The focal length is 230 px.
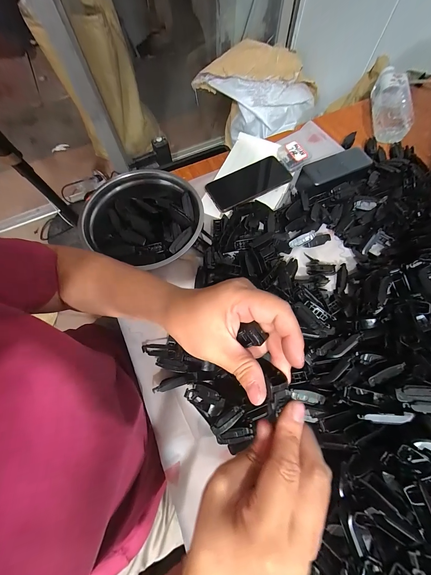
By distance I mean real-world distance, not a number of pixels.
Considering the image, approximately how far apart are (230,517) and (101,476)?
0.411 feet

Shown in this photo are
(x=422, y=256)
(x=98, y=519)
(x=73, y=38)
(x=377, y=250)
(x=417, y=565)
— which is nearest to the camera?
(x=98, y=519)

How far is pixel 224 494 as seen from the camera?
148 mm

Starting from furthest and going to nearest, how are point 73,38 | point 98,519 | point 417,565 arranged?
point 73,38 > point 417,565 > point 98,519

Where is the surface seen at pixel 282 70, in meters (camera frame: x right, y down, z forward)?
(0.262, -0.853, 0.897)

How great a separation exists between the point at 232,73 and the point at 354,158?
74.2 cm

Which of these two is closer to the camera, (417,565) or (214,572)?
(214,572)

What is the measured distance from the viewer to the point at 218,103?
109.1 cm

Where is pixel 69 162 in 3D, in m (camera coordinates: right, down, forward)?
(-0.893, -0.763, 1.394)

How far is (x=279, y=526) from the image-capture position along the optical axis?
0.123m

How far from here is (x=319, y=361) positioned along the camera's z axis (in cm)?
32.1

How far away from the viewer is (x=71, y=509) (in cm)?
16.7

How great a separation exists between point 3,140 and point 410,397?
41.24 inches

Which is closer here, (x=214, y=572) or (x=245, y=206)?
(x=214, y=572)

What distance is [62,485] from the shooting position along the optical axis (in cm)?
16.9

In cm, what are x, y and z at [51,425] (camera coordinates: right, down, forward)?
(-12.7, 10.7, 17.7)

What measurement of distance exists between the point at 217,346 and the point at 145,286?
109mm

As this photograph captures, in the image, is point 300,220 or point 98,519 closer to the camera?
point 98,519

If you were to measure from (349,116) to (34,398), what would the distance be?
76.5 cm

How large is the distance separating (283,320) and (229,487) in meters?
0.115

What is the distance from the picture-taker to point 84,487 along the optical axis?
0.593ft

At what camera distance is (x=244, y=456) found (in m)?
0.161

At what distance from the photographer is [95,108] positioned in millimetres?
1012
